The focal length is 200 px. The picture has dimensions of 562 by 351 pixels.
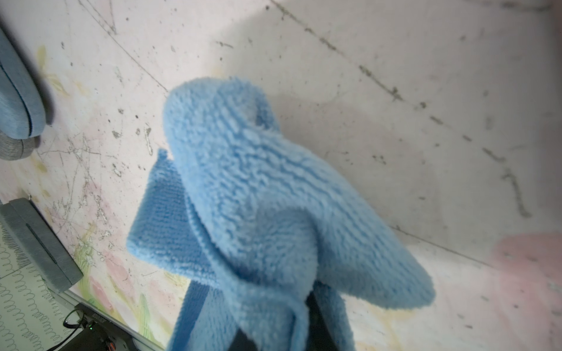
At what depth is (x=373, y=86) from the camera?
81 mm

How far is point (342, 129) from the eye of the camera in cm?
9.1

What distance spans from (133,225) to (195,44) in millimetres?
91

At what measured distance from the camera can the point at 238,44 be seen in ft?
0.320

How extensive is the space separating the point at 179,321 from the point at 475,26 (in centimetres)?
15.8

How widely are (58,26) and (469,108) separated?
269 millimetres

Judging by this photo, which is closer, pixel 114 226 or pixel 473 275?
pixel 473 275

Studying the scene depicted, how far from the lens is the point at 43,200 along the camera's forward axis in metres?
0.308

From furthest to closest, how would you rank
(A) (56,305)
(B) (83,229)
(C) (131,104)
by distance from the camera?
(A) (56,305) → (B) (83,229) → (C) (131,104)

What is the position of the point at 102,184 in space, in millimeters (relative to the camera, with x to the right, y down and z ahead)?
(-189, 9, 208)

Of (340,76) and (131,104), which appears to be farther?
(131,104)

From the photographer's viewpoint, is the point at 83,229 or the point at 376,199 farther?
the point at 83,229

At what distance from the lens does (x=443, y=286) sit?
9.6cm

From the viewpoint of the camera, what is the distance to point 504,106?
0.222 ft

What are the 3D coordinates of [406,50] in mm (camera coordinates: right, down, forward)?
(46, -43, 73)

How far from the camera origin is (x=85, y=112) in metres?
0.176

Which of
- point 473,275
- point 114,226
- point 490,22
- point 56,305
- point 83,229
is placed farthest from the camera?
point 56,305

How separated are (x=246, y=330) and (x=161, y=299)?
0.801 ft

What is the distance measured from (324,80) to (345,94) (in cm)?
1.1

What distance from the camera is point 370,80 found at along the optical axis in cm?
8.1

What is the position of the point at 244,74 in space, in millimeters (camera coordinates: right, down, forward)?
(-19, -49, 102)

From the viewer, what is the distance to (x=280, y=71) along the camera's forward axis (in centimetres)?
9.4

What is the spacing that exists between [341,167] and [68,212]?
15.13 inches
